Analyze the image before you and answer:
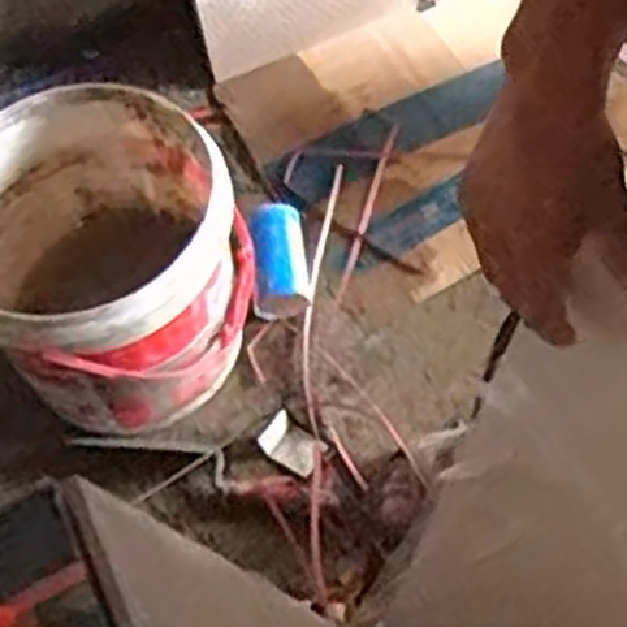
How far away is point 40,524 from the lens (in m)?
1.304

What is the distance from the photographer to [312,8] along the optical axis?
1544 mm

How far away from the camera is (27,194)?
4.180 feet

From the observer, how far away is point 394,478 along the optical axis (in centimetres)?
131.9

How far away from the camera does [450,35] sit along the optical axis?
1.632 m

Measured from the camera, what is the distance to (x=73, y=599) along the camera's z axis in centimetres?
48.5

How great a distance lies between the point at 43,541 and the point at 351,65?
0.807 m

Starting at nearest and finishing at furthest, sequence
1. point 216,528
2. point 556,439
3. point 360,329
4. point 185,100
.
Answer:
point 556,439 → point 216,528 → point 360,329 → point 185,100

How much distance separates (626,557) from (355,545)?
67.3 centimetres

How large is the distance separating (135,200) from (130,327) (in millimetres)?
329

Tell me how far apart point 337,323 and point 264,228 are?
0.166m

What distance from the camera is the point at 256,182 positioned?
4.972 ft

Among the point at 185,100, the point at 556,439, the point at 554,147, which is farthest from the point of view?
the point at 185,100

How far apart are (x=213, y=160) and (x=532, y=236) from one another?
0.718 meters

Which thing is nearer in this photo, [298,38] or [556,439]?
[556,439]

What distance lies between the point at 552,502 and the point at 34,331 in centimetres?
59.2

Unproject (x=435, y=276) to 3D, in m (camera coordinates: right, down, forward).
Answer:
(0.176, -0.053, 1.471)

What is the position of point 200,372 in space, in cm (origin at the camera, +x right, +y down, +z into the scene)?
(-13.8, 7.0, 133.2)

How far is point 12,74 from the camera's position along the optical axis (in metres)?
1.605

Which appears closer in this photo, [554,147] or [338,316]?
[554,147]

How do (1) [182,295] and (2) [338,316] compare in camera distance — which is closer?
(1) [182,295]

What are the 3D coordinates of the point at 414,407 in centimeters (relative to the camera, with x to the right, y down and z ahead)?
(13.6, 12.2, 138.6)

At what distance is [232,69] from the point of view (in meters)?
1.555
